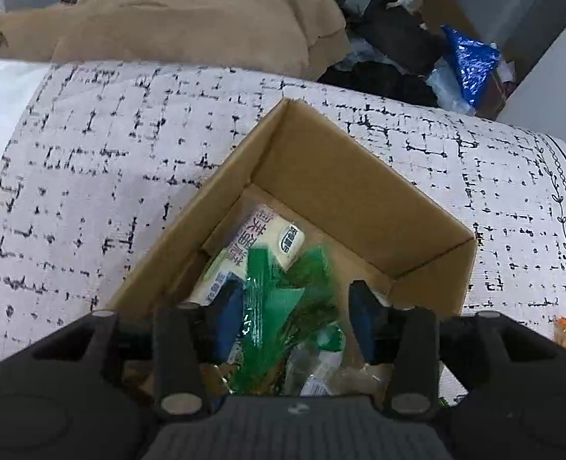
<question>Could you figure out which of the surface at (503,346) and the open cardboard box near (352,181) is farther away?</question>
<answer>open cardboard box near (352,181)</answer>
<question>Can you tell how far the surface at (525,23) is from the camera in inches?</question>
<answer>38.1</answer>
<question>Tell me the distance between the camera and the surface at (309,173). Answer in inches.</question>
<answer>10.3</answer>
<question>Distance from the surface at (503,346) to the open cardboard box near (352,181) in inches?</question>
<answer>7.2</answer>
<question>i need the depth for the surface at (337,22)
Answer in inches.</question>
<answer>29.2</answer>
<question>How much farther from the camera is the surface at (355,80) than the surface at (498,237) in inches?</question>
<answer>26.7</answer>
<question>What distance is the surface at (557,458) from the camera at in inches?</question>
<answer>1.6</answer>
